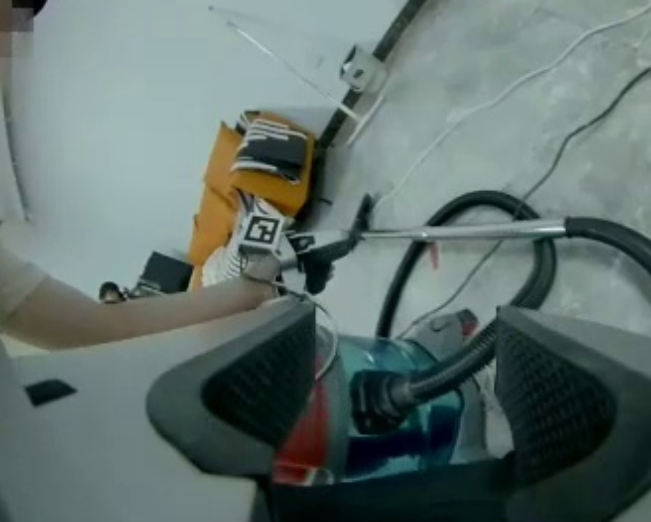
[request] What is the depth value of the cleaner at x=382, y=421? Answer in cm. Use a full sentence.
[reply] The z-distance from the camera to the cleaner at x=382, y=421 is 39.9 cm.
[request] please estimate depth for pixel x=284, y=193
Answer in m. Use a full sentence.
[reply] The distance from the camera to pixel x=284, y=193 is 1.595 m.
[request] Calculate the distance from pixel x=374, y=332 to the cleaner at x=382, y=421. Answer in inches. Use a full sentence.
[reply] Pixel x=374, y=332 and the cleaner at x=382, y=421 sit about 24.2 in from each other.
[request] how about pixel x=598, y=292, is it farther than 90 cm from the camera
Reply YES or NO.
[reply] NO
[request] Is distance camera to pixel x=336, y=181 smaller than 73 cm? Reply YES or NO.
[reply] NO
